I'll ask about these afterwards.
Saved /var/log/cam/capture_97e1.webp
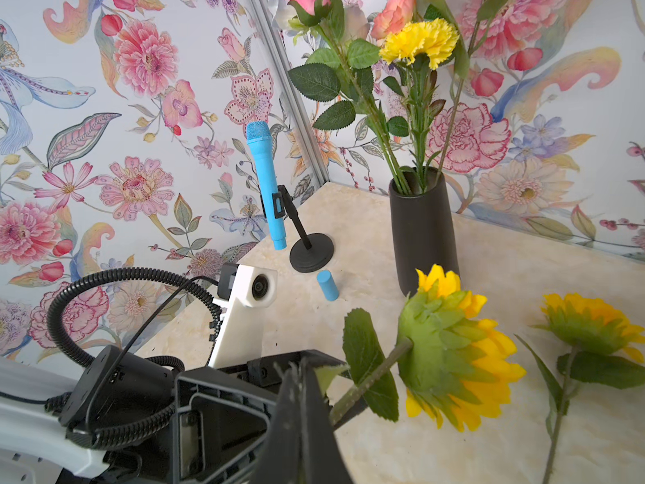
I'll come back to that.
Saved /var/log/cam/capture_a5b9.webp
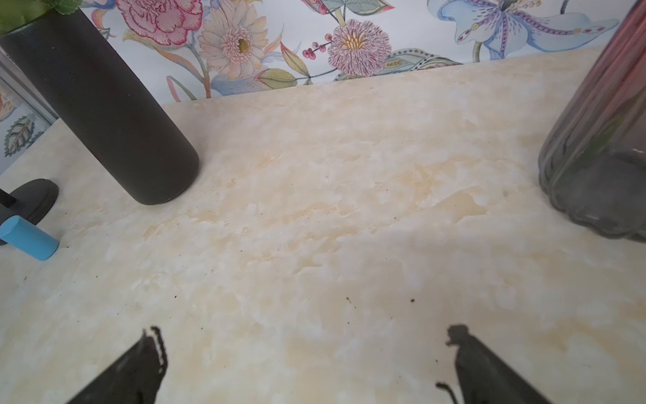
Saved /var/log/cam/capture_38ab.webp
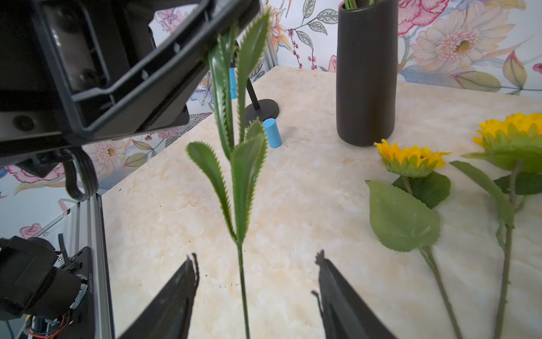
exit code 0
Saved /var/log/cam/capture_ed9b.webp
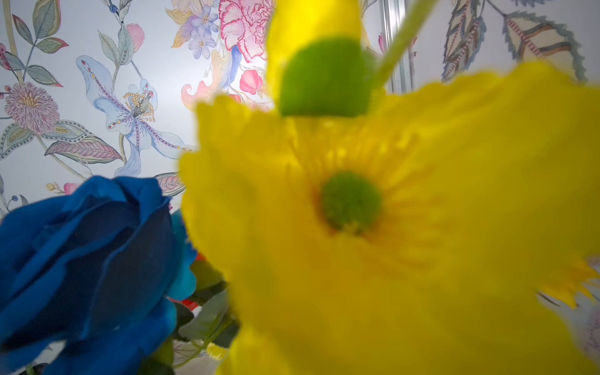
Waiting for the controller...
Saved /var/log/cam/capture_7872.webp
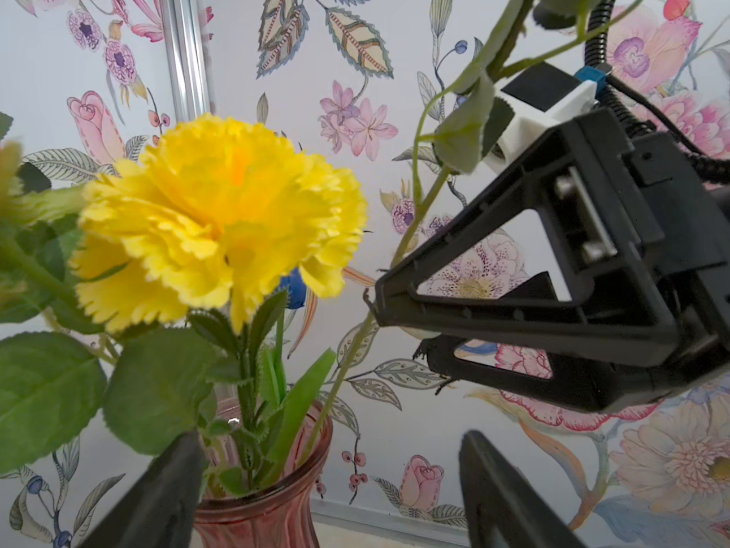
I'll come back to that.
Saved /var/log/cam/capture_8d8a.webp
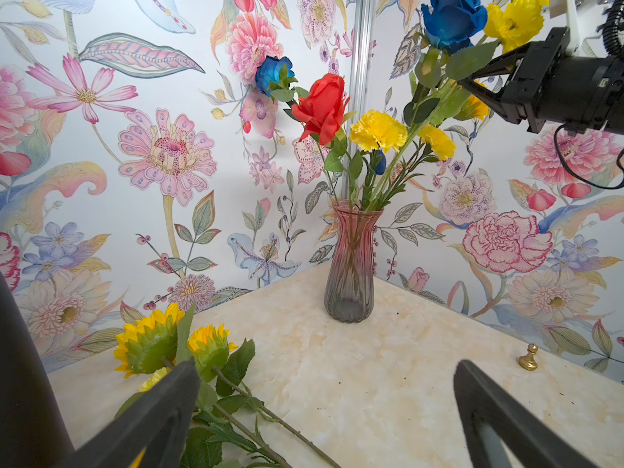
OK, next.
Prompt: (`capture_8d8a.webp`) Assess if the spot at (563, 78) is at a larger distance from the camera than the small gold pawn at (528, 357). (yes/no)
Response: No.

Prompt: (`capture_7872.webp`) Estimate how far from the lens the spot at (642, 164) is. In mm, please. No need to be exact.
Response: 121 millimetres.

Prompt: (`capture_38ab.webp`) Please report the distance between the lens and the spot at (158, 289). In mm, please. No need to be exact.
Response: 328 millimetres.

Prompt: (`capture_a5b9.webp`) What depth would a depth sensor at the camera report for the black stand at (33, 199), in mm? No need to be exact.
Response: 446 millimetres.

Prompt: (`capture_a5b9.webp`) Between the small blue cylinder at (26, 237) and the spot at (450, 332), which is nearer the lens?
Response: The spot at (450, 332).

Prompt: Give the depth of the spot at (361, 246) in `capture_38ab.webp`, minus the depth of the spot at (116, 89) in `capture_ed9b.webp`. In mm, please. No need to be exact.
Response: -136 millimetres.

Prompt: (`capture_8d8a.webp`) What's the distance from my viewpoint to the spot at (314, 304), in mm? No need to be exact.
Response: 580 millimetres.

